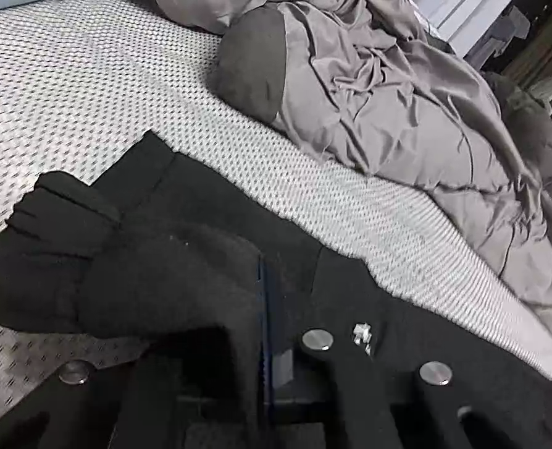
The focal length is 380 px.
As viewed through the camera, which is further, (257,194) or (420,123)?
(420,123)

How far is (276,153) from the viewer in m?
0.497

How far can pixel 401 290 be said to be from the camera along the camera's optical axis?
0.468 metres

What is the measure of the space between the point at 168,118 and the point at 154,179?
118mm

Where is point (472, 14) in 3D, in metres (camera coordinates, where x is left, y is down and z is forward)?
(-0.879, -0.874, 1.321)

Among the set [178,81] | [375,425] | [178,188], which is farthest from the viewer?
[178,81]

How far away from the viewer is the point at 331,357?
8.3cm

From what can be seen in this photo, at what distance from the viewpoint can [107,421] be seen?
0.067 m

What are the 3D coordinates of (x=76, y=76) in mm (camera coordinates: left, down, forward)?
(224, -159, 362)

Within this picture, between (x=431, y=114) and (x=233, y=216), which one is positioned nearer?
(x=233, y=216)

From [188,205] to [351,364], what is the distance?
279mm

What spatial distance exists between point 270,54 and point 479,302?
51.9 cm

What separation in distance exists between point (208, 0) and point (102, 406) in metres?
0.599

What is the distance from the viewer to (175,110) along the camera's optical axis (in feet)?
1.407

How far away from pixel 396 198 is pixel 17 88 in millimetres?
580

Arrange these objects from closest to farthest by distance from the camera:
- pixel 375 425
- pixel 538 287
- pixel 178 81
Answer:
pixel 375 425
pixel 178 81
pixel 538 287

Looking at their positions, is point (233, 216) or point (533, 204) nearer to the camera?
point (233, 216)

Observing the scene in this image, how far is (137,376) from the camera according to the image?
74mm

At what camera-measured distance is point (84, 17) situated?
43.8cm

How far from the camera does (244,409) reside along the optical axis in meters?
0.080

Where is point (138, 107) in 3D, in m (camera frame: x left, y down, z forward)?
(0.155, -0.129, 0.397)

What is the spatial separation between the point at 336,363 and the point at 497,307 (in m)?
0.676

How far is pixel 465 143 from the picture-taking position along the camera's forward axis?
2.166 feet
